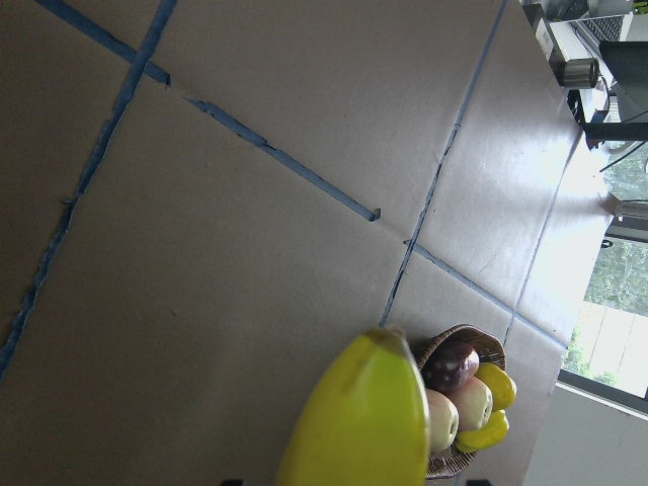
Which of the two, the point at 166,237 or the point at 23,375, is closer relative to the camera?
the point at 23,375

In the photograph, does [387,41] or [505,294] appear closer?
[387,41]

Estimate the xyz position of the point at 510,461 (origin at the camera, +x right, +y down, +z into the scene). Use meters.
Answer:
(0.417, 0.482, 1.051)

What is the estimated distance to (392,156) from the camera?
0.552 m

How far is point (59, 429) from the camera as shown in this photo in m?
0.344

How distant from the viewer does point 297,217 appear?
0.466 meters

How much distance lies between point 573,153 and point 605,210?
329 millimetres

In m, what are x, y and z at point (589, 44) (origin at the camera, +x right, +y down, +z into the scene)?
(0.628, -0.478, 1.110)

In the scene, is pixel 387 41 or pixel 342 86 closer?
pixel 342 86

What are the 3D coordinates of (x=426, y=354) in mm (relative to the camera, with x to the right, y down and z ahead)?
(133, 142, 613)

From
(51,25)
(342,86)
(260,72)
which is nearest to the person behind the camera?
(51,25)

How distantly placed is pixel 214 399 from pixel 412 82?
0.408 m

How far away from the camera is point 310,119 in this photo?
0.454 metres

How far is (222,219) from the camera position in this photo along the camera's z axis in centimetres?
40.6

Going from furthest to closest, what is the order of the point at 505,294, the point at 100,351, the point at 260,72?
the point at 505,294
the point at 260,72
the point at 100,351

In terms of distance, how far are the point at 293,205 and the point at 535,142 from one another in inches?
21.78

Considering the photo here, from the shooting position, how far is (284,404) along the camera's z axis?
1.659ft

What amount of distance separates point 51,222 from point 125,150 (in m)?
0.070

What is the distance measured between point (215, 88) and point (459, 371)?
479mm

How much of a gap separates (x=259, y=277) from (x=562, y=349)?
0.984m

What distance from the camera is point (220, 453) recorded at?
45.6 centimetres

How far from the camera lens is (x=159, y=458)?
40.9 centimetres

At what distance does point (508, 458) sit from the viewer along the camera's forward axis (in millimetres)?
1038
